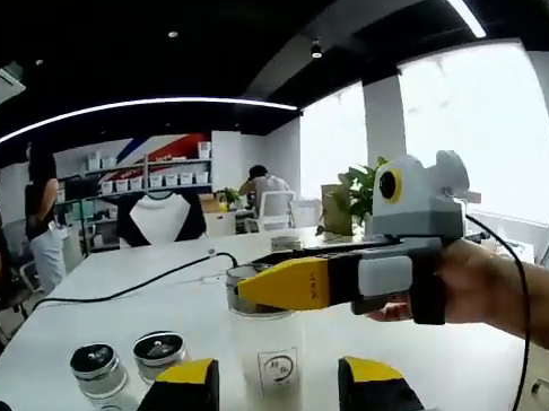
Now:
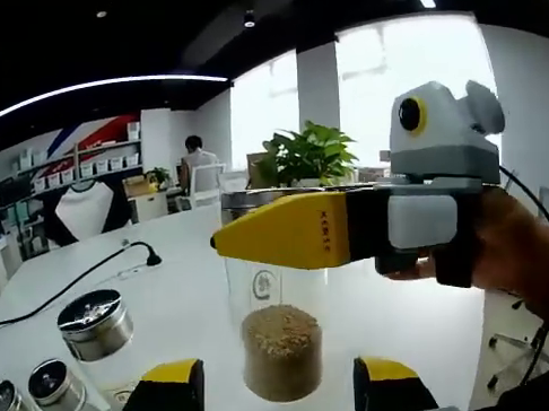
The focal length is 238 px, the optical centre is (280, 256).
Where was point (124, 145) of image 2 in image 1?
[195, 162]
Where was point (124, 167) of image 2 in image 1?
[194, 184]
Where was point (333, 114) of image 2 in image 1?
[400, 147]
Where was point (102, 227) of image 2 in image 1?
[176, 236]
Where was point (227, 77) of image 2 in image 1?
[296, 106]
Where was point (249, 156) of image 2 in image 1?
[323, 187]
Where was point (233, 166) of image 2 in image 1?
[302, 195]
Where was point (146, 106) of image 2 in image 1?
[217, 128]
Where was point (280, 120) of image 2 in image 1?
[348, 151]
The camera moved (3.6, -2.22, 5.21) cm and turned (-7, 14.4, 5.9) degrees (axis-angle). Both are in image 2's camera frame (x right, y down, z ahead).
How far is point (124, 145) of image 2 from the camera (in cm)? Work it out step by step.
In image 1: (195, 162)
Lens distortion: too large to triangulate
Estimated depth ≈ 363.6 cm
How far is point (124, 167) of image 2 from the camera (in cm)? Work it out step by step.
In image 1: (194, 184)
Lens distortion: too large to triangulate
Estimated depth ≈ 372.8 cm
